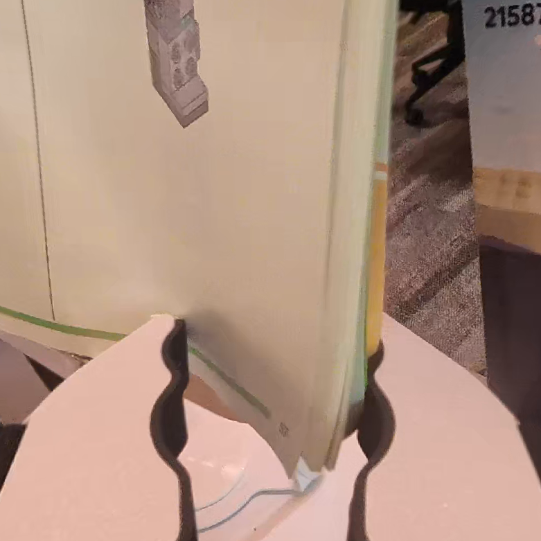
In camera coordinates, pixel column 438, row 240 has a depth of 163.8 cm.
Compared with pixel column 168, row 109, pixel column 474, row 336 is farther from the lens by 116.5 cm.
From the lens, pixel column 165, row 201 is about 13.1 cm away.
The real-world distance between pixel column 168, row 109 and pixel column 55, row 115 is approximately 4.4 cm.
The z-distance from the camera to pixel column 55, row 115 is 15.1 cm.
The range from the camera to pixel column 67, row 103 is 14.7 cm.
The distance from the camera to pixel column 371, row 497 is 7.5 cm.
